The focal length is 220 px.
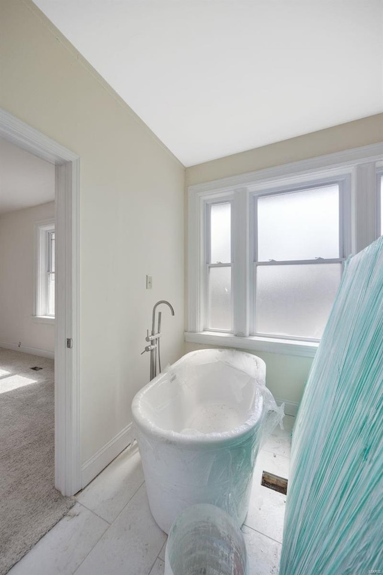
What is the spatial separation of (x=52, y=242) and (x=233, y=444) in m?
4.10

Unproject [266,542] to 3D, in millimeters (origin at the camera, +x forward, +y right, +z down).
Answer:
(1052, 363, 1232)

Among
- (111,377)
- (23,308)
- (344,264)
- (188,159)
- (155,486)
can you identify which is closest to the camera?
(155,486)

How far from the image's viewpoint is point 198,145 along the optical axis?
2.14 m

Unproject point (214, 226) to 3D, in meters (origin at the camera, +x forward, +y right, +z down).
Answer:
(2.50, 0.26, -0.70)

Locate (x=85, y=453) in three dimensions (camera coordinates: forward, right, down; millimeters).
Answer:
(1341, -650, 1022)

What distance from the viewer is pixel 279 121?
183 cm

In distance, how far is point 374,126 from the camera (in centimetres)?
176

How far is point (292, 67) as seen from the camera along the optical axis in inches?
54.7

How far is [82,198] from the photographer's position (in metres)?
1.32

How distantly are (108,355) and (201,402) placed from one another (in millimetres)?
916

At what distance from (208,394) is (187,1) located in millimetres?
2483

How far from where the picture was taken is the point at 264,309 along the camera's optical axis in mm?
2242

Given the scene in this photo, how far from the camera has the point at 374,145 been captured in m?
1.73

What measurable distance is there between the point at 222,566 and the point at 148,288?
5.20ft

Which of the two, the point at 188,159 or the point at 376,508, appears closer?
the point at 376,508

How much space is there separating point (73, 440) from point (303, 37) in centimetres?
262

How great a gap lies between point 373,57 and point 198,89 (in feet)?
3.54

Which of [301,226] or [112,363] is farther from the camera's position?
[301,226]

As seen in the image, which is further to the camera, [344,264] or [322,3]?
[344,264]

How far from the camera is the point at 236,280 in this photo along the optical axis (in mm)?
2279

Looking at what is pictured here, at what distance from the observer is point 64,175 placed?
4.13 feet

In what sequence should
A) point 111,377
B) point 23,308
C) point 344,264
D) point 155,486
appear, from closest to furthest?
point 155,486 < point 111,377 < point 344,264 < point 23,308
